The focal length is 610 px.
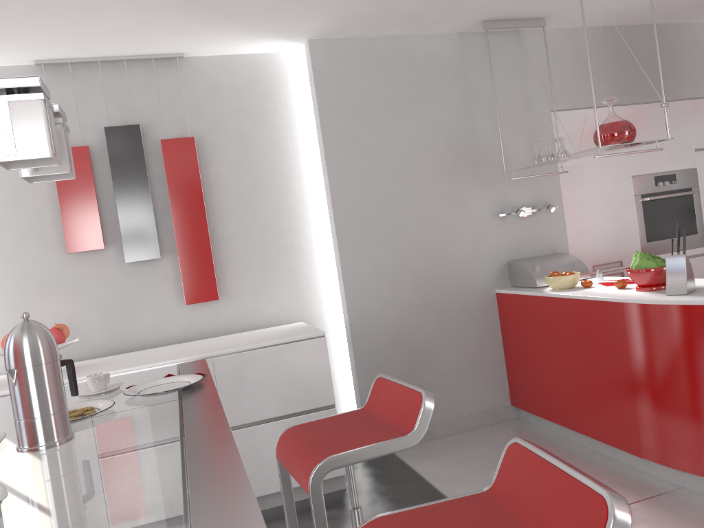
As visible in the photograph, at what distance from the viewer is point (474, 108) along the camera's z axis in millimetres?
4050

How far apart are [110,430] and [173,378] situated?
1.49 feet

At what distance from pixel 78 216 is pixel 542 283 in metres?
2.81

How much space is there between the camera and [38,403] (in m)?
1.26

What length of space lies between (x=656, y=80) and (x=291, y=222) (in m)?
2.89

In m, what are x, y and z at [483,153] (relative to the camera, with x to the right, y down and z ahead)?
(0.88, -0.74, 4.07)

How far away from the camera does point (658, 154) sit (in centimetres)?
447

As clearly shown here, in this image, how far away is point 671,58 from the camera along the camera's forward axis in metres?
4.51

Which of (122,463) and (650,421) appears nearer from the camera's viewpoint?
(122,463)

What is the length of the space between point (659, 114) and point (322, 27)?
261 centimetres

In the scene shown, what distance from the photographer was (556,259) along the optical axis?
13.2 feet

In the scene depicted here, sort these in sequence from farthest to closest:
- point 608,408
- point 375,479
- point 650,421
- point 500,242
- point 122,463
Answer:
1. point 500,242
2. point 375,479
3. point 608,408
4. point 650,421
5. point 122,463

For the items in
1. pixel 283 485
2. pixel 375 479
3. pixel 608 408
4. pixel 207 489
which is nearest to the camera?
pixel 207 489

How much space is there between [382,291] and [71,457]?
9.15ft

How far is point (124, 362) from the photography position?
3.19 metres

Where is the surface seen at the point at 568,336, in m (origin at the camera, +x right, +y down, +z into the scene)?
(1.20, 0.40, 3.38)

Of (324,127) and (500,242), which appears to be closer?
(324,127)

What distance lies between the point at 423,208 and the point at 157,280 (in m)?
1.72

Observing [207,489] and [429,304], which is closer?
[207,489]

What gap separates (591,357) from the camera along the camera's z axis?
3.22 m

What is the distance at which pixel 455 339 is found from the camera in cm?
400

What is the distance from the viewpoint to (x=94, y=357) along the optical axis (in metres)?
3.58

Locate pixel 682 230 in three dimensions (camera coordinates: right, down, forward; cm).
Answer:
(246, -25, 453)
